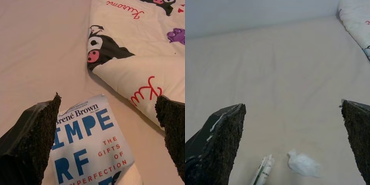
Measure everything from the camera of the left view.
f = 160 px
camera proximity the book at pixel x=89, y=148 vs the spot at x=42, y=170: The spot at x=42, y=170
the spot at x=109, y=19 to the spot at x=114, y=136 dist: 16.0 inches
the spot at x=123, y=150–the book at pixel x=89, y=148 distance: 2.5 inches
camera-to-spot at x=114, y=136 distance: 11.7 inches
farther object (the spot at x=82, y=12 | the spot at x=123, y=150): The spot at x=82, y=12
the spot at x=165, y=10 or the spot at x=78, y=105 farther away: The spot at x=165, y=10
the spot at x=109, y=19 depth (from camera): 20.9 inches
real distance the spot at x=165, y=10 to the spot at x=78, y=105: 19.5 inches
